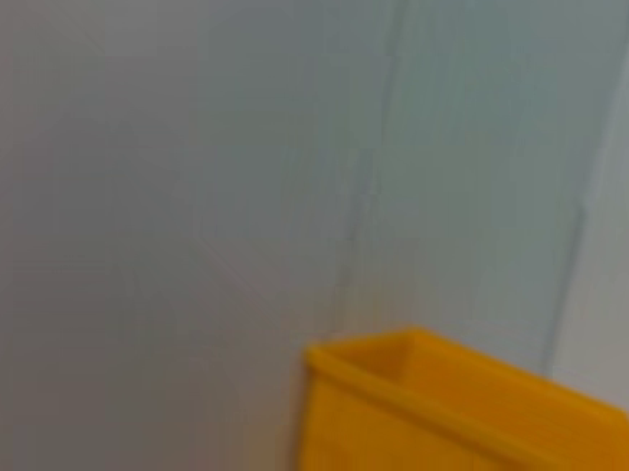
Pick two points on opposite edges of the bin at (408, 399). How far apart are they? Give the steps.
Actual size ~ 20.0 cm
Opposite edges: (308, 400), (592, 400)
Size in the image = 592 - 308 = 284 px
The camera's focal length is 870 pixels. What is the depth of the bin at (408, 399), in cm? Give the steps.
Distance from the camera = focal length * actual size / size in the image = 870 * 20.0 / 284 = 61.3 cm
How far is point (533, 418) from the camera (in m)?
0.641
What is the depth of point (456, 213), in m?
0.731
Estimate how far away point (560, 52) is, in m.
0.814
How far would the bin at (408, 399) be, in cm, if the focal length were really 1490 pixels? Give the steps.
Distance from the camera = focal length * actual size / size in the image = 1490 * 20.0 / 284 = 104.9 cm
